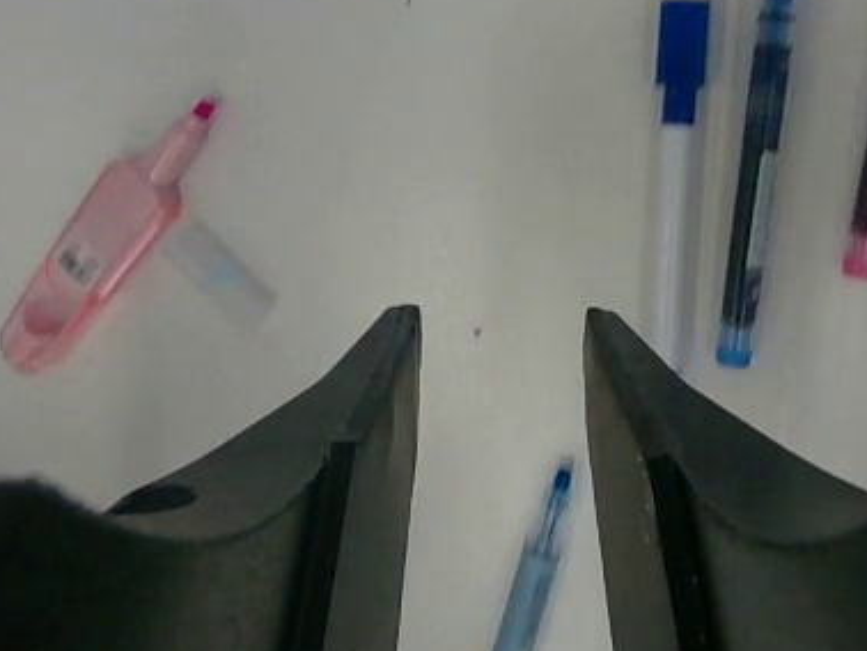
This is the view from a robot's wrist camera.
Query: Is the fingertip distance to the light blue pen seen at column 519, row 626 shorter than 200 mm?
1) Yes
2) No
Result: 1
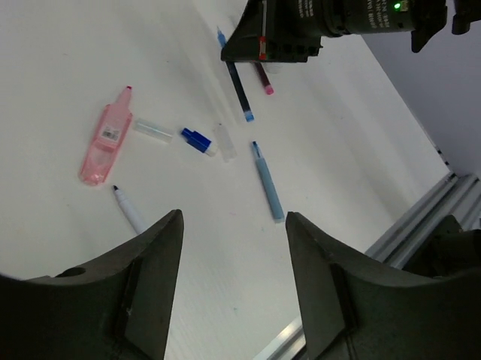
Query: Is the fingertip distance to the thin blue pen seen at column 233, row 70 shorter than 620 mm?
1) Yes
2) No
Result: 1
